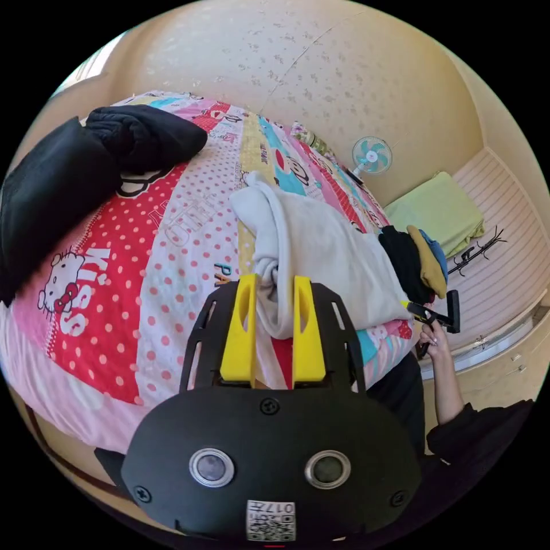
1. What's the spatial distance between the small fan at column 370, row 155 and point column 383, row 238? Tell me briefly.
Somewhere around 122.0 cm.
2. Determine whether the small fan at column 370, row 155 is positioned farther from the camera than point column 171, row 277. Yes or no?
yes
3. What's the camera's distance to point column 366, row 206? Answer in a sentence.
I'd estimate 111.6 cm.
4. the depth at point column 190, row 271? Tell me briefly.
Looks like 20.6 cm.
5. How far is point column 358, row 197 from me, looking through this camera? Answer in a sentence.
I'd say 110.5 cm.
